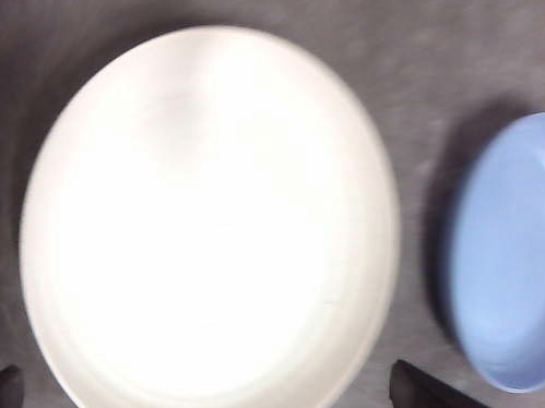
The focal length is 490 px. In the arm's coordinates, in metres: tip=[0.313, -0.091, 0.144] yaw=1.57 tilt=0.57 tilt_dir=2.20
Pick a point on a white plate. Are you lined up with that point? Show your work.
White plate: at (206, 237)
Where the gripper would land: (93, 314)
Offset right in the picture: about 0.059 m
Offset up in the picture: about 0.036 m
Picture right, in the arm's axes = (cos(yaw), sin(yaw)) = (cos(1.57), sin(1.57)) = (0.001, 1.000)
Picture up, in the arm's axes = (-sin(yaw), cos(yaw)) = (-1.000, 0.001)
Move = offset right * picture right + offset up * picture up = 0.059 * (0.001, 1.000) + 0.036 * (-1.000, 0.001) = (-0.036, 0.059) m
Target = tip + move = (0.313, -0.091) + (-0.036, 0.059) = (0.277, -0.032) m
Length of the move = sqrt((-0.036)^2 + 0.059^2) = 0.069 m
Lined up (within 0.02 m)? 0.069 >= 0.02, so no
